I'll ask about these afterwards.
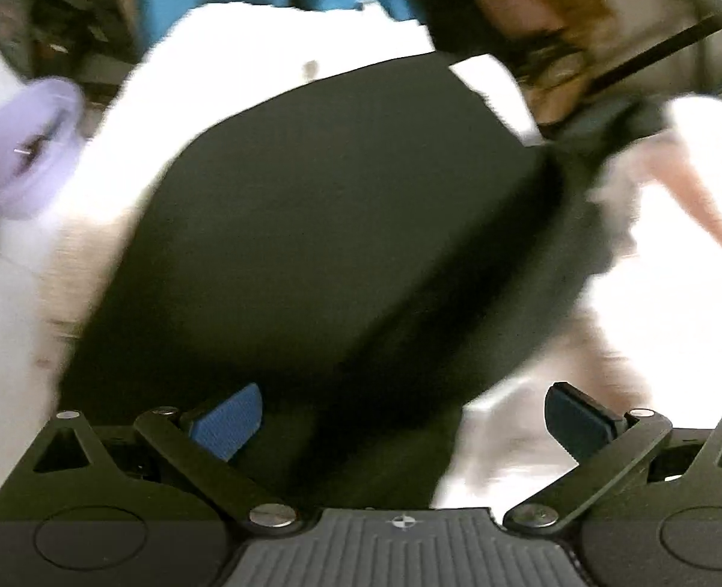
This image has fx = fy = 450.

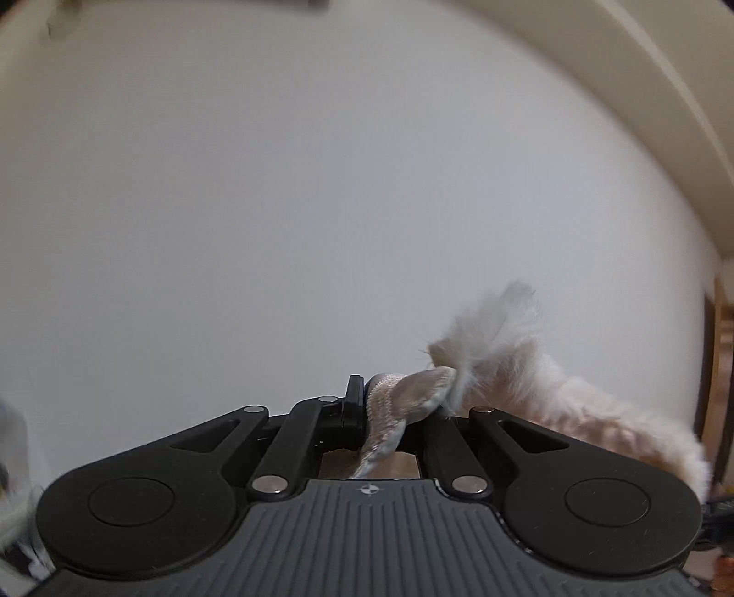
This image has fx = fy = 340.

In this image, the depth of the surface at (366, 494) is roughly 5.9 cm.
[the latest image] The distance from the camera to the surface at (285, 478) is 6.1 cm.
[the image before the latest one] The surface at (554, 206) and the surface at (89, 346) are 27.6 cm apart.
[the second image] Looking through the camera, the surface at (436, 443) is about 7.8 cm away.
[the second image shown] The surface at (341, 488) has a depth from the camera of 6.1 cm.
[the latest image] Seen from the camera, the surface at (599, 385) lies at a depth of 88.9 cm.
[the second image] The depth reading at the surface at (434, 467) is 6.9 cm.
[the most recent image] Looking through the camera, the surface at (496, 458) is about 7.3 cm away.
